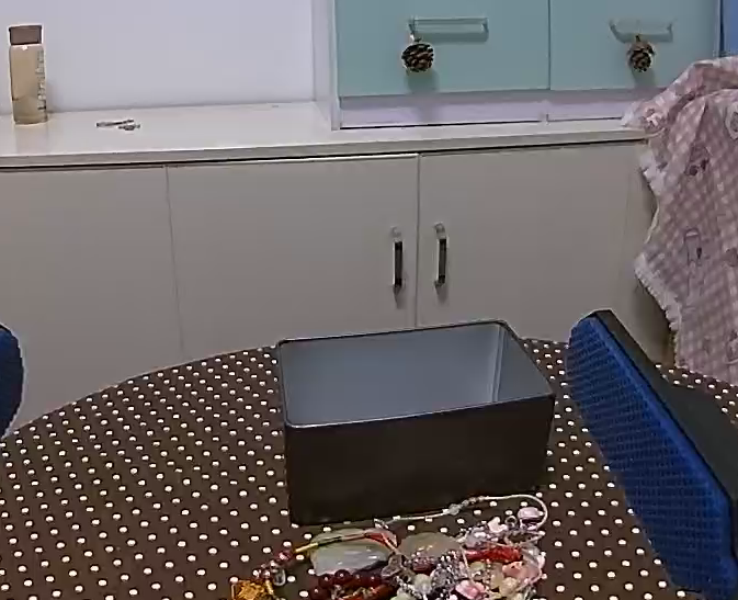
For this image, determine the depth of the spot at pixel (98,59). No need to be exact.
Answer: 127 cm or so.
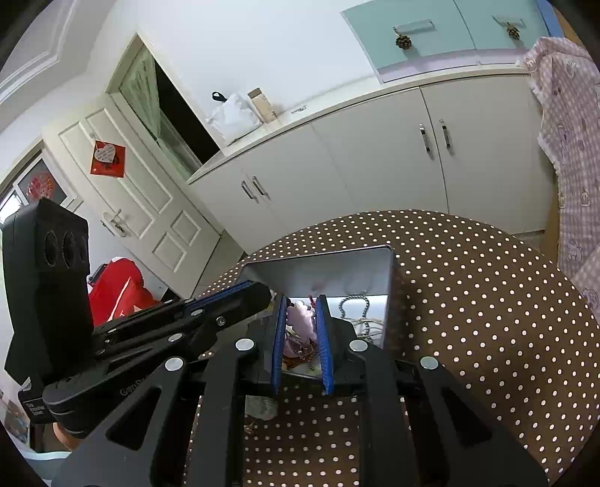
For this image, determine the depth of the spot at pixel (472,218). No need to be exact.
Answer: 71 cm or so.
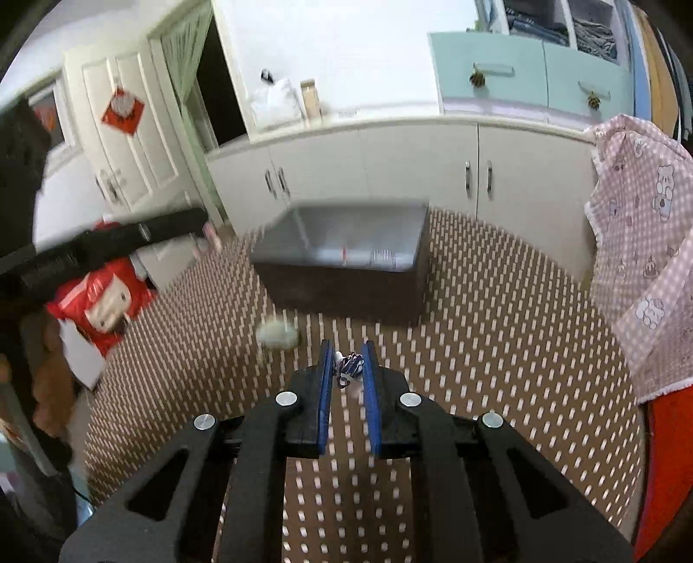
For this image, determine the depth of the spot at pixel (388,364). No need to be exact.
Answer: 19 cm or so.
